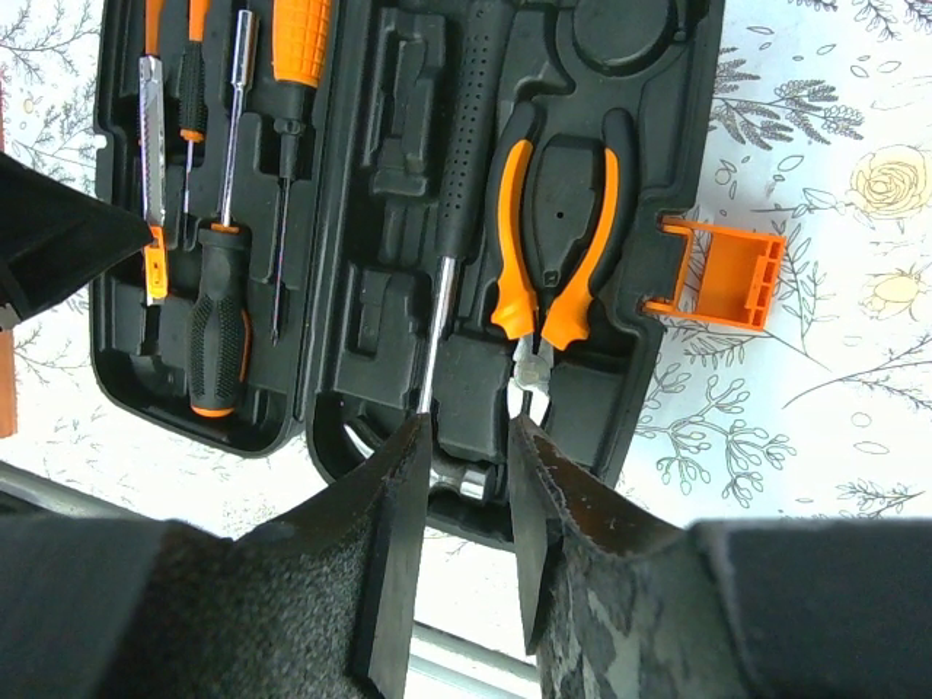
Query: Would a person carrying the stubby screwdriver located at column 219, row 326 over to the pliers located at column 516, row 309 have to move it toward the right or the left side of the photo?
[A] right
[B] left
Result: [A] right
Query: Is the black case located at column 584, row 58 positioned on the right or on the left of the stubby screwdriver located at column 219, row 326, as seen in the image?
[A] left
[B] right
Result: [B] right
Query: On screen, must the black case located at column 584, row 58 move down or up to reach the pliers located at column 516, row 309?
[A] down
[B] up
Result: [A] down
